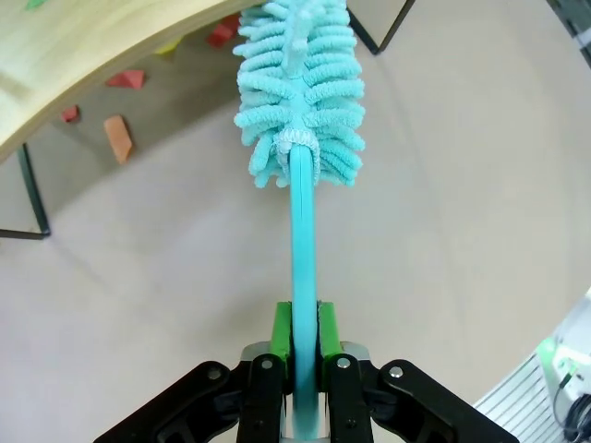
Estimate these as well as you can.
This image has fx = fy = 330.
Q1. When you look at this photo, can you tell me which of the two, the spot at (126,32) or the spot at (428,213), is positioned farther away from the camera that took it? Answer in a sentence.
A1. Between the spot at (126,32) and the spot at (428,213), the object deeper in the scene is the spot at (428,213).

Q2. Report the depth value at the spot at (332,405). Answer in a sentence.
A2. The distance between the lens and the spot at (332,405) is 83 mm.

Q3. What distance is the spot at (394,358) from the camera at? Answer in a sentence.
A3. The picture puts the spot at (394,358) at a depth of 306 mm.

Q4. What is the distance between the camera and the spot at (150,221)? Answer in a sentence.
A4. The depth of the spot at (150,221) is 292 mm.

